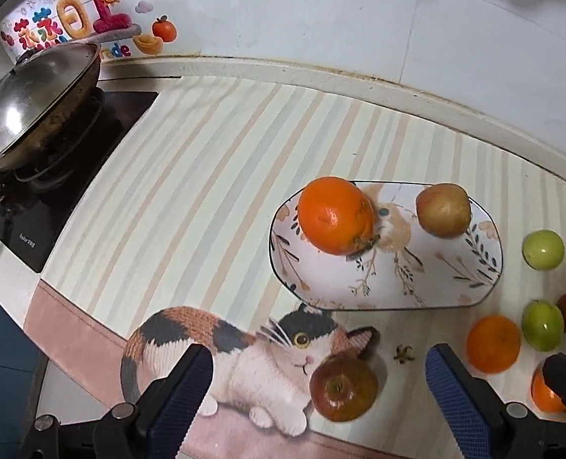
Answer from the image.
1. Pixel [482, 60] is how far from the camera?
32.1 centimetres.
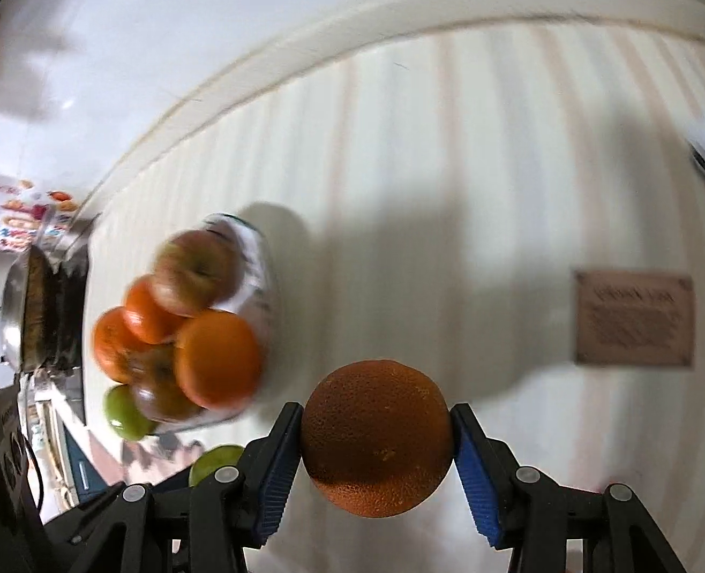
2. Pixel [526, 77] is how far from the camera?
16.5 centimetres.
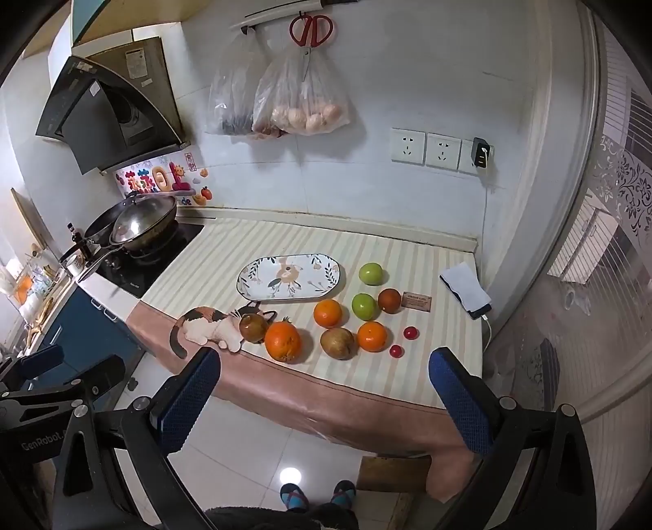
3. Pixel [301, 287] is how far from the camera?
64.6 centimetres.
